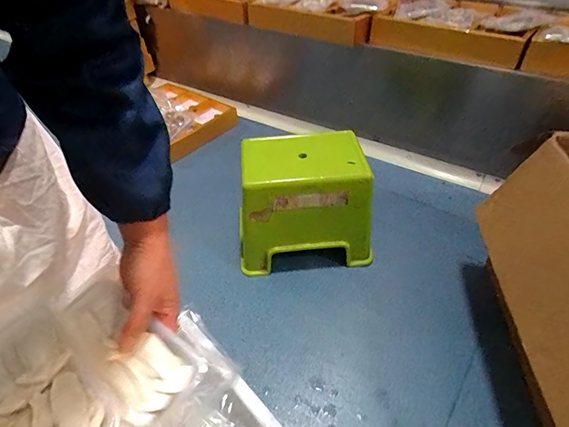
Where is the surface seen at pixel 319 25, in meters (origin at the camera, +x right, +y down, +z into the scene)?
(0.112, -0.596, 1.187)

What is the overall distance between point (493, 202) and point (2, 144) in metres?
1.107

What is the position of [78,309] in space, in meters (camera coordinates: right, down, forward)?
(-0.211, 0.099, 0.369)

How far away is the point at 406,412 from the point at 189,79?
1.590 m

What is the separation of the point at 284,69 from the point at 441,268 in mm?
874

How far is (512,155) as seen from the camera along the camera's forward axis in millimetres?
1133

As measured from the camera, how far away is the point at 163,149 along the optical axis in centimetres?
37.2

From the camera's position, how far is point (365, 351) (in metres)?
0.837

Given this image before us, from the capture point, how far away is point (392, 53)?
1140 mm

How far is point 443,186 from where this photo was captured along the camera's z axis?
4.038 feet

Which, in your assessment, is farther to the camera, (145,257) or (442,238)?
(442,238)

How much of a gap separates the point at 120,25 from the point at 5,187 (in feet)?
1.101

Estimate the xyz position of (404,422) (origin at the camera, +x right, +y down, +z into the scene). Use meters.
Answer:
(0.243, 0.423, 0.713)

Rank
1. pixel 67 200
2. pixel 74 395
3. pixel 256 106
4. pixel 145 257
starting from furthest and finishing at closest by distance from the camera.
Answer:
1. pixel 256 106
2. pixel 67 200
3. pixel 145 257
4. pixel 74 395

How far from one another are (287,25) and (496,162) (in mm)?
825

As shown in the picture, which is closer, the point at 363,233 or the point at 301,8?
the point at 363,233

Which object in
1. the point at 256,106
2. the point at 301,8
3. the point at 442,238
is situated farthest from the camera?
the point at 256,106

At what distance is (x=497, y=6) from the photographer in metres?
1.263

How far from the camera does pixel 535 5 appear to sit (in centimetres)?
114.0

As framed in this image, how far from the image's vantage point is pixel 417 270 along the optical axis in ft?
3.303

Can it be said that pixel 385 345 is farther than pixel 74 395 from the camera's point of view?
Yes

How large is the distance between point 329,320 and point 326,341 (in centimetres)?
5.8

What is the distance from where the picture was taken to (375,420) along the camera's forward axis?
71.5cm
